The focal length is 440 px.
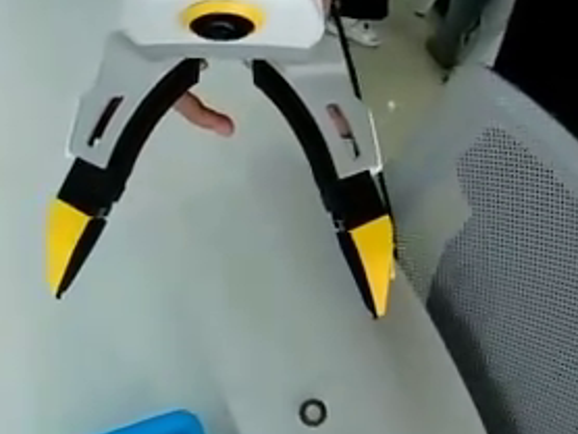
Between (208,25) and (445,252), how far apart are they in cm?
27.5

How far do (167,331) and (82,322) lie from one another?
0.209 feet

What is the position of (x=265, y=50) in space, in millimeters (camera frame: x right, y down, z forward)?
(-6, -70, 175)

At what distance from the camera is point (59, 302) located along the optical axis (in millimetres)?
288

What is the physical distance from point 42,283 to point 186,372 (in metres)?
0.134

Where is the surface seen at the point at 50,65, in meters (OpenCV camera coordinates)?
(-0.273, -0.203, 0.464)

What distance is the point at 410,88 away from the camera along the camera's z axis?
178.1 cm

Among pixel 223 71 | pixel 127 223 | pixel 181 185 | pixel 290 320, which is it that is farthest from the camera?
pixel 223 71

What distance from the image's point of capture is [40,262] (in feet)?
1.000

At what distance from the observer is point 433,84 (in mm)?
1839

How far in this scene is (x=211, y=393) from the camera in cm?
26.8

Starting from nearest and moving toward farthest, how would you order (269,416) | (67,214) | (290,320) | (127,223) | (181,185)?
1. (67,214)
2. (269,416)
3. (290,320)
4. (127,223)
5. (181,185)

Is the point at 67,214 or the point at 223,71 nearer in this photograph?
the point at 67,214

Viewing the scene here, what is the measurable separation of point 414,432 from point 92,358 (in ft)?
0.772

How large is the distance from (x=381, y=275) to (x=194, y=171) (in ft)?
0.741

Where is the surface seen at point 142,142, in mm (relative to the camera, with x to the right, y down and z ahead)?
(-68, -38, 202)

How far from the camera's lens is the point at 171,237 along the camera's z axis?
13.18 inches

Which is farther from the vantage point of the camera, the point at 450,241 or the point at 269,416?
the point at 450,241

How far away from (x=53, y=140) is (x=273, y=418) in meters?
0.330

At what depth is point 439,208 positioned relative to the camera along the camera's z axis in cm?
35.0

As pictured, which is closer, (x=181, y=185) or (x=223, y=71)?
(x=181, y=185)

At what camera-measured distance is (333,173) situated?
0.652ft

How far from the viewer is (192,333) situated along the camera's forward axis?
0.291 metres
